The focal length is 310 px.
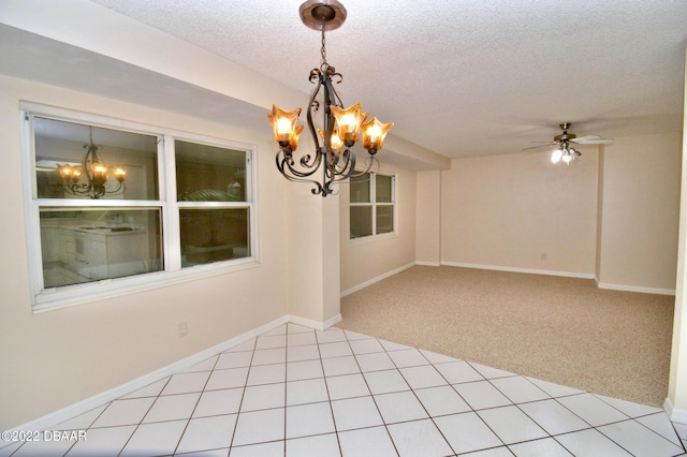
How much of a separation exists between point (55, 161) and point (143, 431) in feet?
6.02

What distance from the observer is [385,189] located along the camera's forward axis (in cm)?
611

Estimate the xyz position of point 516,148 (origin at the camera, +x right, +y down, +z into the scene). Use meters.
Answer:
(3.09, -1.43, 5.49)

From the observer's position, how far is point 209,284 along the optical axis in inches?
113

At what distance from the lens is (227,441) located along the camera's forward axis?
1820 millimetres

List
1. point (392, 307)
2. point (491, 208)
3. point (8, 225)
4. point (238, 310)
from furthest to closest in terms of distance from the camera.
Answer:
point (491, 208) > point (392, 307) > point (238, 310) > point (8, 225)

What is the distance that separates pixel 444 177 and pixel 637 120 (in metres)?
3.41

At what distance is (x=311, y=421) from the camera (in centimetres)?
199

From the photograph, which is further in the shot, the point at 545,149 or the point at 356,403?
the point at 545,149

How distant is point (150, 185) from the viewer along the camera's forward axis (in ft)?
8.21

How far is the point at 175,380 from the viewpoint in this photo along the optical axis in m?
2.47

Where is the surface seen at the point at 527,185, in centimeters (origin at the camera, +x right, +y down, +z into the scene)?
(361, -85, 605)

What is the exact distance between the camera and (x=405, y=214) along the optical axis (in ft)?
21.6

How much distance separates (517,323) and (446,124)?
8.38 ft

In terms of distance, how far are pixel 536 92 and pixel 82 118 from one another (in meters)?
3.65

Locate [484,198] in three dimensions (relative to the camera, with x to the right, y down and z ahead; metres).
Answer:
(2.97, -0.62, 6.48)

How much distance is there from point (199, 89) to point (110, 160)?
2.87 ft

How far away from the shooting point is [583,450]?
1.74 m

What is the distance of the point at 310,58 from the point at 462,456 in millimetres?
2675

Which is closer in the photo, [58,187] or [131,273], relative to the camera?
[58,187]

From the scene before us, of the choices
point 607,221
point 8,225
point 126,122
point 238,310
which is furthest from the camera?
point 607,221

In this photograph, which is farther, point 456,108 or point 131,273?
point 456,108

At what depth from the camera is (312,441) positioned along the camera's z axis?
182 centimetres
